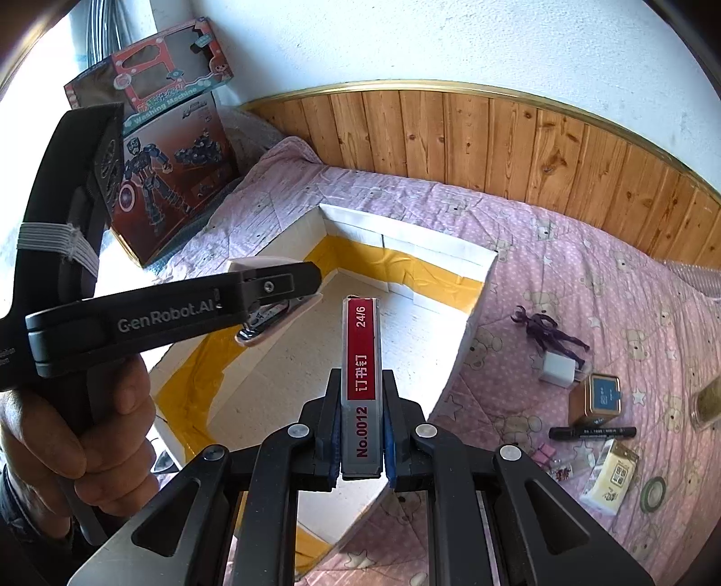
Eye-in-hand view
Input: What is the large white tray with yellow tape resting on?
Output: Pink patterned bedding
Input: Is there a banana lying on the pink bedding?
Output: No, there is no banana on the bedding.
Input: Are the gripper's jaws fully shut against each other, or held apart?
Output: The jaws are open slightly, held apart by the object between them.
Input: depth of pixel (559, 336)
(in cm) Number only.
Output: 28.4
